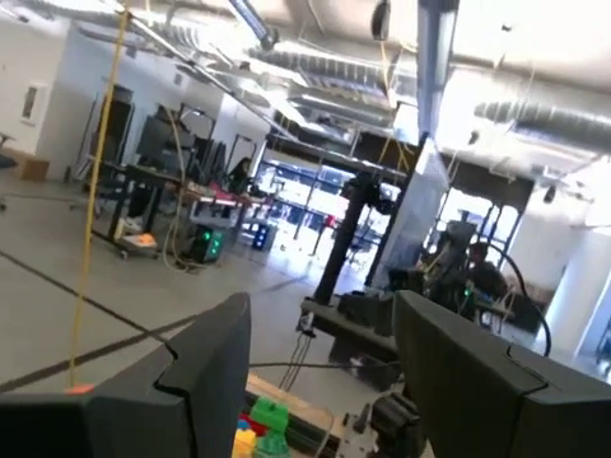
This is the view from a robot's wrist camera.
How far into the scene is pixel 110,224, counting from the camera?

~4.58 metres

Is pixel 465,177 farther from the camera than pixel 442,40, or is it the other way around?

Pixel 465,177

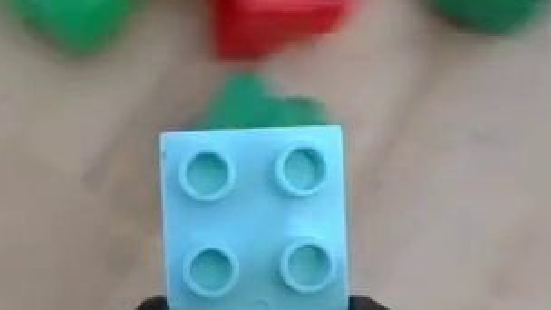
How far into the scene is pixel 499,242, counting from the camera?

~0.19 metres

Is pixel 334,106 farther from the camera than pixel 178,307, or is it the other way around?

Pixel 334,106

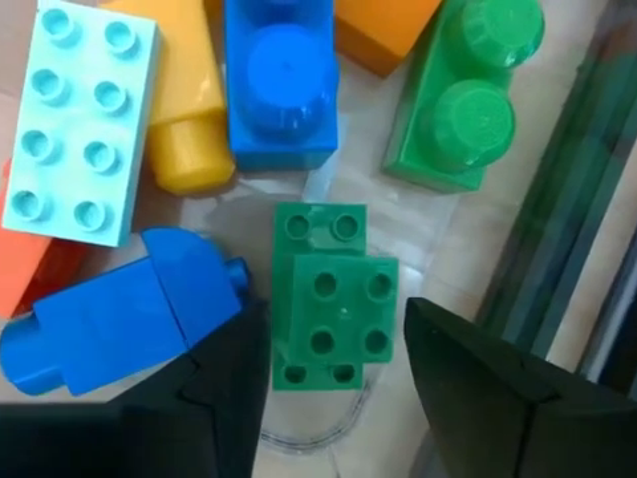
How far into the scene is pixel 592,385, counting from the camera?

~0.06 metres

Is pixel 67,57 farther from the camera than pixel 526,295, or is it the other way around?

Pixel 526,295

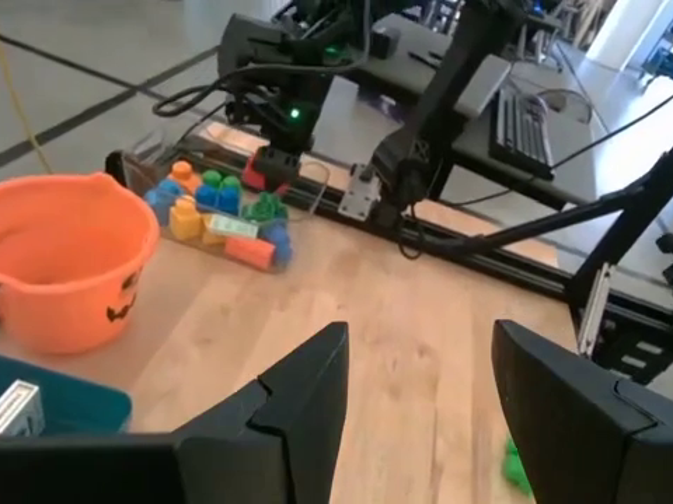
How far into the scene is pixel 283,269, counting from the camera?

~0.67 metres

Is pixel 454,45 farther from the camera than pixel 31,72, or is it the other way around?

Pixel 31,72

